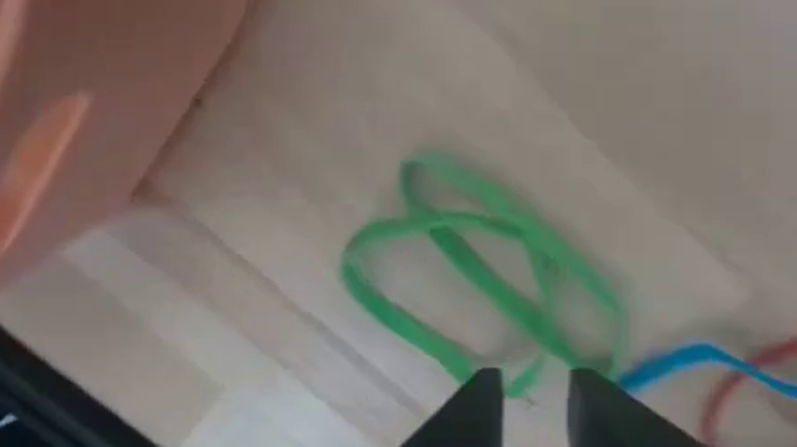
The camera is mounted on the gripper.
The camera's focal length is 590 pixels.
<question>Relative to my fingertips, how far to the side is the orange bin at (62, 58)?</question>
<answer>7.0 centimetres left.</answer>
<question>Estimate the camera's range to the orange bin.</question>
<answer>8.3 centimetres.</answer>
